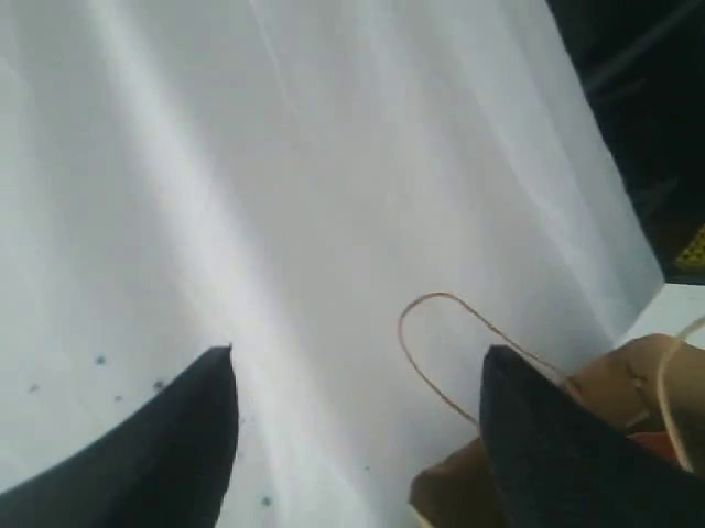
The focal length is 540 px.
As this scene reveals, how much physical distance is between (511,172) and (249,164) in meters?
0.39

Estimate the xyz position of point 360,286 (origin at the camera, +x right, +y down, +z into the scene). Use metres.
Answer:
(0.012, 0.055, 0.636)

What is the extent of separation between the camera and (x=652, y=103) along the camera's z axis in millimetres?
2642

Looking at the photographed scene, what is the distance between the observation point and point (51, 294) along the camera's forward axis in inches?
19.60

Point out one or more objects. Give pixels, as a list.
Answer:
- string handle (441,347)

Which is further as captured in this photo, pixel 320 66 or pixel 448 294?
pixel 448 294

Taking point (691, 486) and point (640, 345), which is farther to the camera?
point (640, 345)

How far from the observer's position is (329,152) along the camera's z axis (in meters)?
0.61

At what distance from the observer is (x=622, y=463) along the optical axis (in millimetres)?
73

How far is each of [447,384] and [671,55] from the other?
2440mm

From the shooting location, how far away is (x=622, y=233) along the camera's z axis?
0.90m

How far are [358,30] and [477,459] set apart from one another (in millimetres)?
478

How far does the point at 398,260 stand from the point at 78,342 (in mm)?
356

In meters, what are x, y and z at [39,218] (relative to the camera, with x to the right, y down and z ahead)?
(-0.279, -0.019, 0.491)

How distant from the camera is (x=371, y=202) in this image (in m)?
0.64

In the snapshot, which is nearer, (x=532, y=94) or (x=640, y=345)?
(x=640, y=345)

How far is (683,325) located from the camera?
31.18 inches

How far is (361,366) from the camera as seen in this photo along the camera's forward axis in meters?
0.64
